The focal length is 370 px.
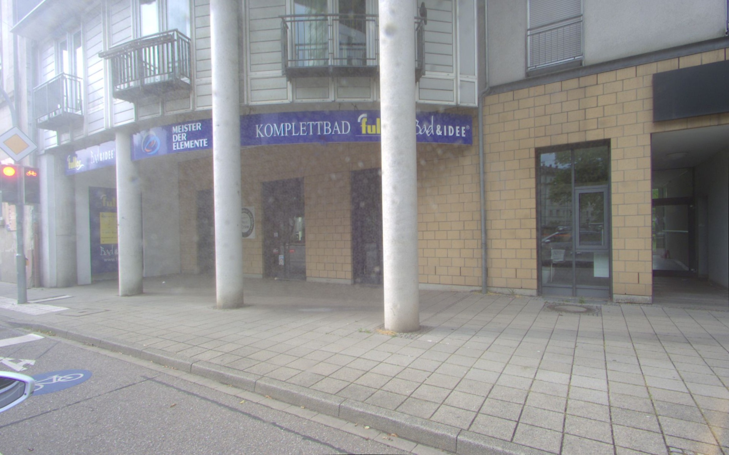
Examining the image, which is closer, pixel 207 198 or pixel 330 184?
pixel 330 184

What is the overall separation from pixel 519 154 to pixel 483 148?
2.48ft

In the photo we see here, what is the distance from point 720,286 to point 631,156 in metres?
4.54

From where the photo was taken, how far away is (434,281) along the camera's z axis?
28.8ft

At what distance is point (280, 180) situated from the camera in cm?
1193

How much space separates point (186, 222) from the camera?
45.9 ft

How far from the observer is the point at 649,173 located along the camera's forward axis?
6.66m

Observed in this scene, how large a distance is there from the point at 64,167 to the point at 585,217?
1390cm

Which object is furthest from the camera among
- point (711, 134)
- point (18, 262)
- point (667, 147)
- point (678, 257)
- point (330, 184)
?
point (678, 257)

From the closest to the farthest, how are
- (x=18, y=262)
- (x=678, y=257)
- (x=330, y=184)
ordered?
1. (x=330, y=184)
2. (x=18, y=262)
3. (x=678, y=257)

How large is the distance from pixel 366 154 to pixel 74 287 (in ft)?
29.9

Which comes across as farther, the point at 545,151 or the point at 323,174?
the point at 323,174

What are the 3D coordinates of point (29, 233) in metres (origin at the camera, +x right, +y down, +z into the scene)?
(-10.02, -0.02, 11.14)

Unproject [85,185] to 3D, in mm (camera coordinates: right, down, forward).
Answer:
(-8702, -1462, 11627)

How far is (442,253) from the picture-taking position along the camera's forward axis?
28.6 ft

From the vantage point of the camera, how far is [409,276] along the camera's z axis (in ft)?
16.8

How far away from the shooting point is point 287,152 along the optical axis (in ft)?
36.9

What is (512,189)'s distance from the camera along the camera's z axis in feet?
25.9

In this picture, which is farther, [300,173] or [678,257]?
[678,257]

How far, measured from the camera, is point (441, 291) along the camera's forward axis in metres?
8.65

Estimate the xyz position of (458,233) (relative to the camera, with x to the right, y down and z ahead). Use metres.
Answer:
(2.14, -0.03, 8.50)

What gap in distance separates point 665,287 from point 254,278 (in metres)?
10.9

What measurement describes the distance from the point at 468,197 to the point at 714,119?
13.9ft
